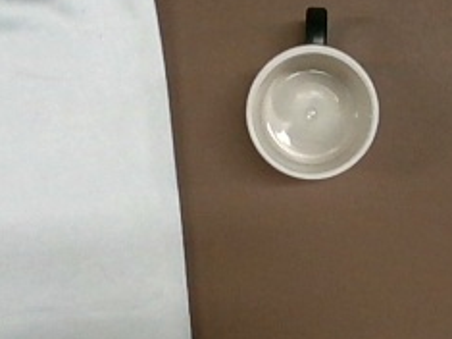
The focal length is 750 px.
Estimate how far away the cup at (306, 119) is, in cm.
58.6
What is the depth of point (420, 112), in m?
0.614
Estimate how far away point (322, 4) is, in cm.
60.7
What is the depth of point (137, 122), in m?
0.616
